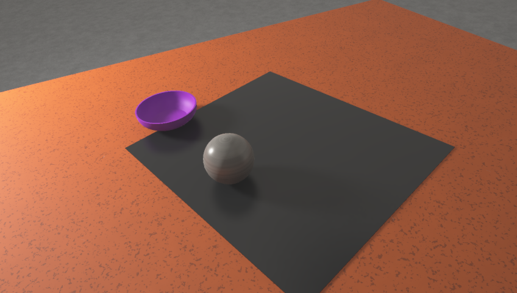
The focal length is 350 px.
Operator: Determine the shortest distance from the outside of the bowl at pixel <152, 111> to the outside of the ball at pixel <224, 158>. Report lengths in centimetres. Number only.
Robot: 10.2
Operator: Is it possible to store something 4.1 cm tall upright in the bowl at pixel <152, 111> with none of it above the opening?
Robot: No.
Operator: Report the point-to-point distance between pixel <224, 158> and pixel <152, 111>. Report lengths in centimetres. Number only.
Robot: 24.5
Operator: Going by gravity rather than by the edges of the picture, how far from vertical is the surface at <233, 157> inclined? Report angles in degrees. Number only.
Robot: 39
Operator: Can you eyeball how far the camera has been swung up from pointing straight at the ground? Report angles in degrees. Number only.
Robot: 51
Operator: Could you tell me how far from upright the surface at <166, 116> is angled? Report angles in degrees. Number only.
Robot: 90
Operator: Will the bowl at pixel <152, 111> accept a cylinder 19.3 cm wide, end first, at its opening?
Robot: No.
